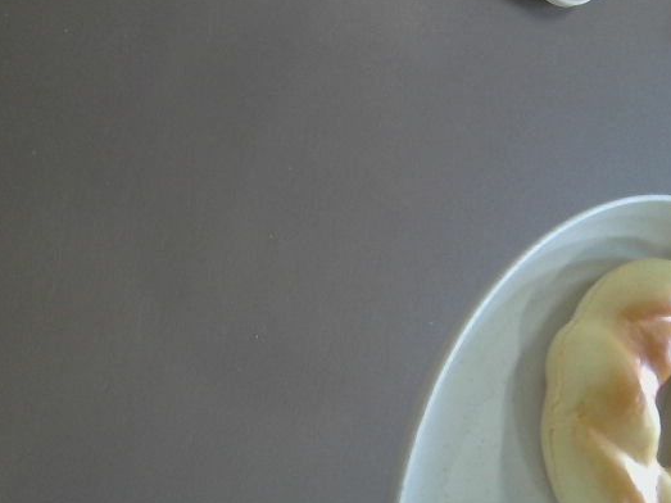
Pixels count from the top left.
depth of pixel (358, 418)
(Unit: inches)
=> around 13.3 inches
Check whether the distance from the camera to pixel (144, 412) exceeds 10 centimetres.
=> yep
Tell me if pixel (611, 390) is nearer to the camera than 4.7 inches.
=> nope
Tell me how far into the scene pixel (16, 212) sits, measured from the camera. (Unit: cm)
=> around 27.4 centimetres
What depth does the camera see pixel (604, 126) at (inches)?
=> around 15.9 inches
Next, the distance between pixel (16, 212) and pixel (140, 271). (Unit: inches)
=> around 2.4 inches
